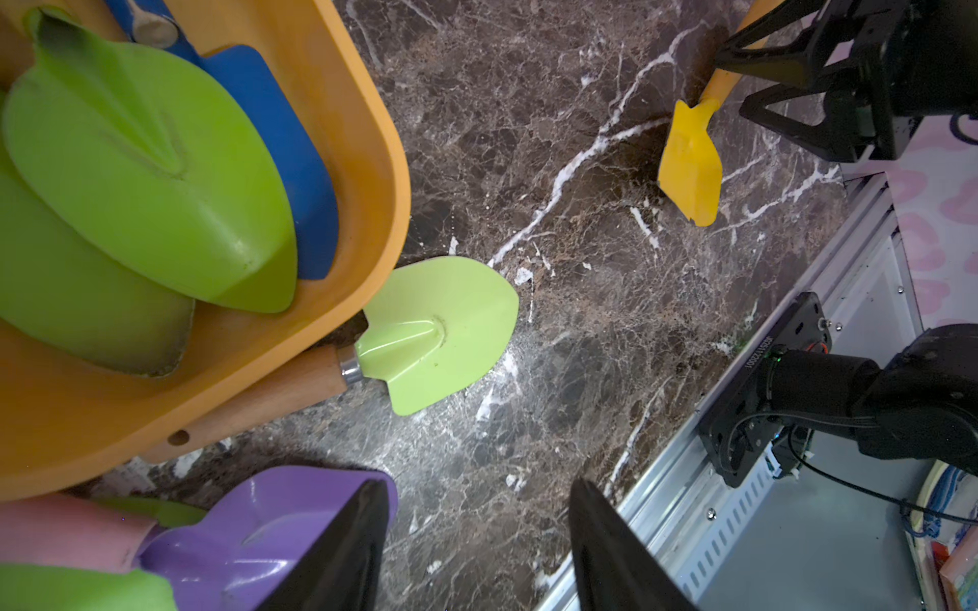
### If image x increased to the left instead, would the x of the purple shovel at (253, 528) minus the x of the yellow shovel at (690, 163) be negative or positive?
Positive.

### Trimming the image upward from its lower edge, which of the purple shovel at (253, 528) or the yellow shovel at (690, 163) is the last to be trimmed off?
The yellow shovel.

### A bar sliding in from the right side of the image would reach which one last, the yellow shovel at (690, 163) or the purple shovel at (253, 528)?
The purple shovel.

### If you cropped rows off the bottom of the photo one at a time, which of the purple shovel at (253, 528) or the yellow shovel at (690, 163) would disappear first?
The purple shovel.

